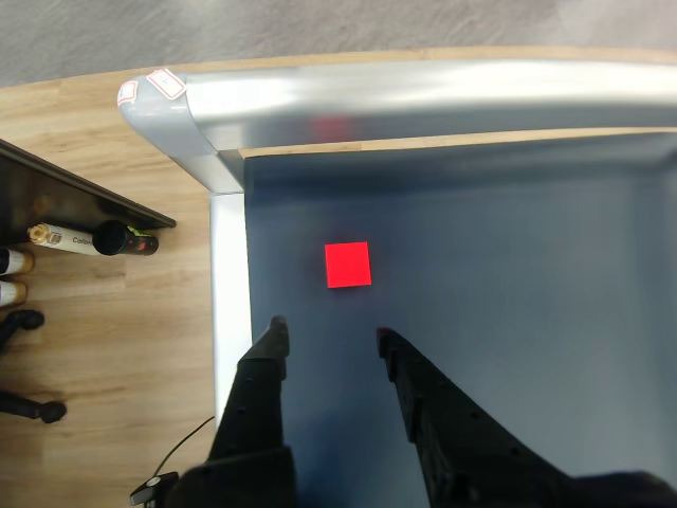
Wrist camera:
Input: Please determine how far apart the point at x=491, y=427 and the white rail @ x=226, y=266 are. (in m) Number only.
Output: 0.192
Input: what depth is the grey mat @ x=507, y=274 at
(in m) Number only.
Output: 0.216
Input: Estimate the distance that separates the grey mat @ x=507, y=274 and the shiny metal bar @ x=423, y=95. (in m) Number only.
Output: 0.162
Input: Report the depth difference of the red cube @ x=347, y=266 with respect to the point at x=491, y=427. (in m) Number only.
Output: 0.113
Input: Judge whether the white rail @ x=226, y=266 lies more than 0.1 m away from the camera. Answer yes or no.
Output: yes
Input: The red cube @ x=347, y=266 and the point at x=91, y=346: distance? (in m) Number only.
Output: 1.158
